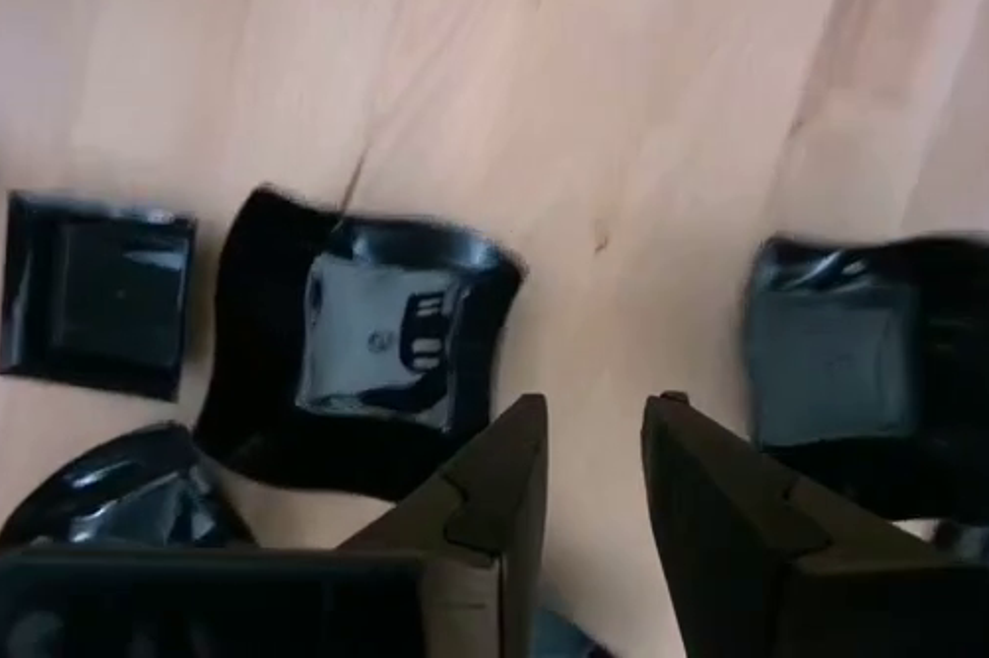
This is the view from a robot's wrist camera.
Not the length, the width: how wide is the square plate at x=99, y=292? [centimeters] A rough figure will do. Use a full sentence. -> Measured across, the square plate at x=99, y=292 comes to 6 centimeters.
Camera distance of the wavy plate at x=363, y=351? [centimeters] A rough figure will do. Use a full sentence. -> Along the camera's viewing axis, the wavy plate at x=363, y=351 is 22 centimeters out.
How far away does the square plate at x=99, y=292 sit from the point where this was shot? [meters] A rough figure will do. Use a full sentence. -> Measured from the camera, the square plate at x=99, y=292 is 0.21 meters away.
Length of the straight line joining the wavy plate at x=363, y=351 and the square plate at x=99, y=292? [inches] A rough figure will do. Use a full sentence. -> distance from the wavy plate at x=363, y=351 to the square plate at x=99, y=292 is roughly 4 inches
